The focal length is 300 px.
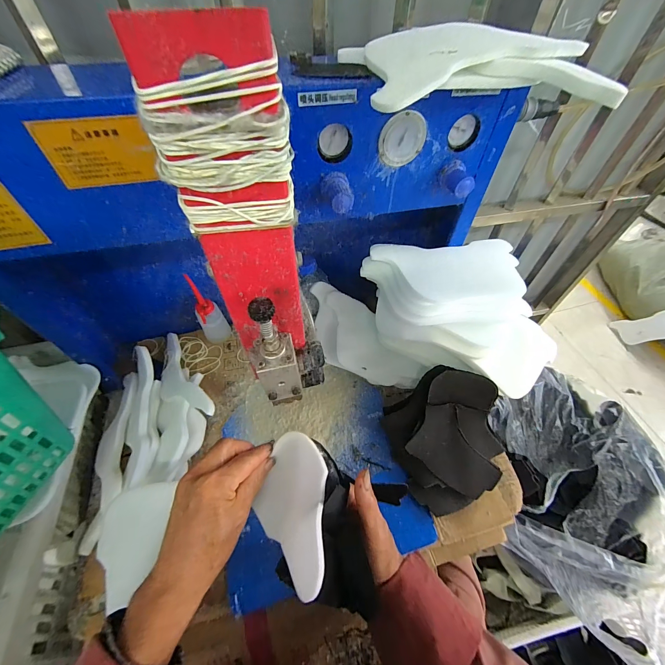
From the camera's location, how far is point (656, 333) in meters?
1.380

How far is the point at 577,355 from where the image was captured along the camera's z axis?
1.436 m

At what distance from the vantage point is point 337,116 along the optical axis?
324mm

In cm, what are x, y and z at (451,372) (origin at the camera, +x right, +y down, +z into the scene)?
(18.5, 6.2, 47.2)

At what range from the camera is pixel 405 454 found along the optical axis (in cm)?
49.1

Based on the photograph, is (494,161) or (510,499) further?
(510,499)

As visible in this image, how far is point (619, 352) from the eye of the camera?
4.737ft

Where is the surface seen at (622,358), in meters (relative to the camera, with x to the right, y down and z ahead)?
(1.350, 0.121, 1.416)

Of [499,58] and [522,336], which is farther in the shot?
[522,336]

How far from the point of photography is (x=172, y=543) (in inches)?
10.14

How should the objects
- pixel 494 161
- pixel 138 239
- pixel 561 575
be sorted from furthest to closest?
pixel 561 575
pixel 494 161
pixel 138 239

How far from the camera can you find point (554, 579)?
0.592 m

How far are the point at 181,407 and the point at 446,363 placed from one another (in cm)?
44.7

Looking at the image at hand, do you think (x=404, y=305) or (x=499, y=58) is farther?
(x=404, y=305)

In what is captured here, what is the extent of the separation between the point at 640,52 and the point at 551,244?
0.404 metres

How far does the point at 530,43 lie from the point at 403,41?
0.121m

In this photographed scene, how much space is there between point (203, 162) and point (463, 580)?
65.7cm

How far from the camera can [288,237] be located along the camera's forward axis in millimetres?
201

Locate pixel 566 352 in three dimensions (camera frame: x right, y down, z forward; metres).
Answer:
(1.125, 0.097, 1.463)

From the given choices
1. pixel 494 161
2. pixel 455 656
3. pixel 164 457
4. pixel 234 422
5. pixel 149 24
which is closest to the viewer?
pixel 149 24

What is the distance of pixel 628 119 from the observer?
0.582 metres

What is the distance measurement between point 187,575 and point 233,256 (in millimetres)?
254

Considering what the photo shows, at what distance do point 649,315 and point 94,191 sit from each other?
2.090 metres
